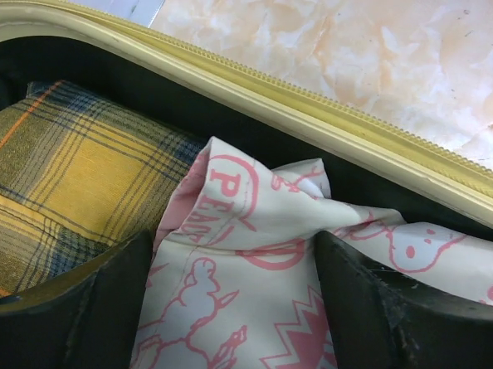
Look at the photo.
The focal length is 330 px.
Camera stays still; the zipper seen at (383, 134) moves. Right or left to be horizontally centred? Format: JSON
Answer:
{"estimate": "left"}
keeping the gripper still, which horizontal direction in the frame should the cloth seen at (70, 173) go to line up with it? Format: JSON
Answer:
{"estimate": "right"}
